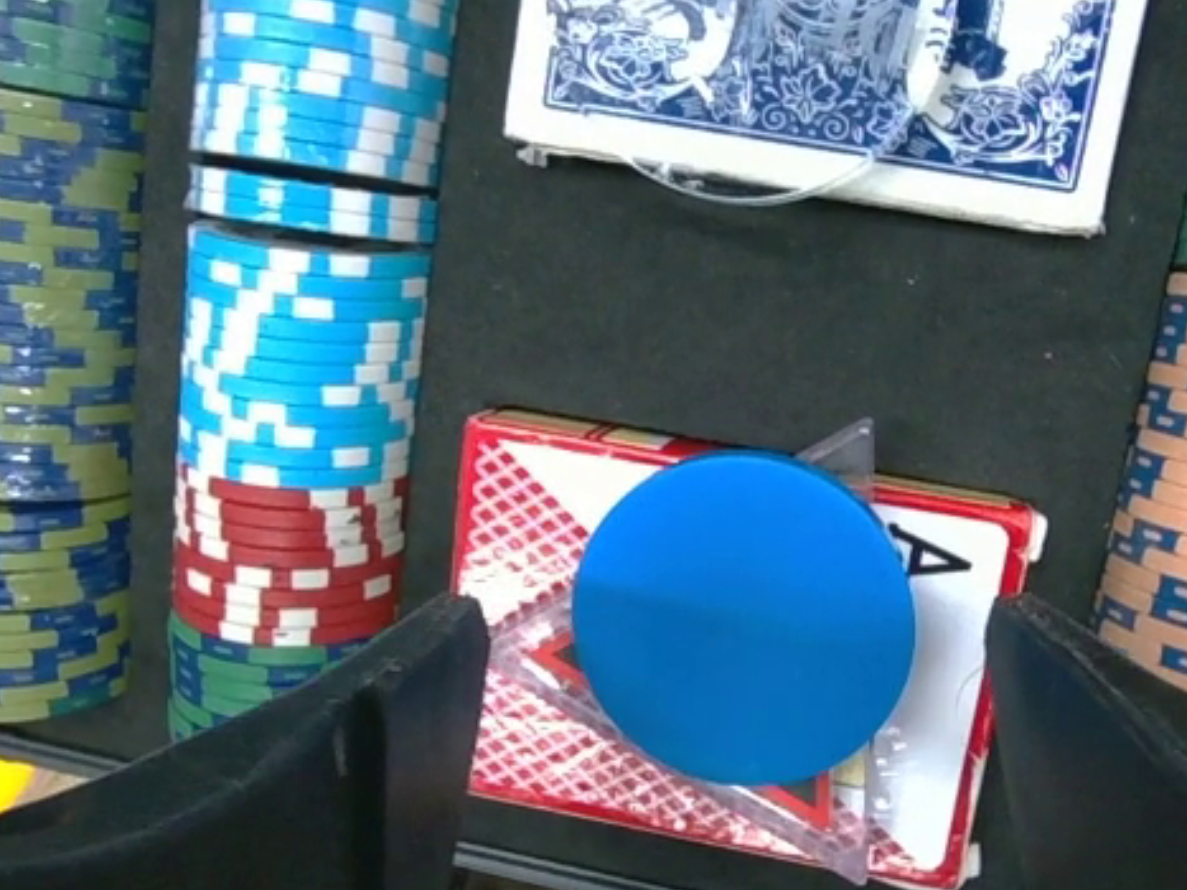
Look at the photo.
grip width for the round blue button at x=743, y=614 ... 5.0 centimeters.
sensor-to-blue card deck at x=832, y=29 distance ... 15.6 centimeters.
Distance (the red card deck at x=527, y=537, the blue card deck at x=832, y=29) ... 8.9 centimeters.
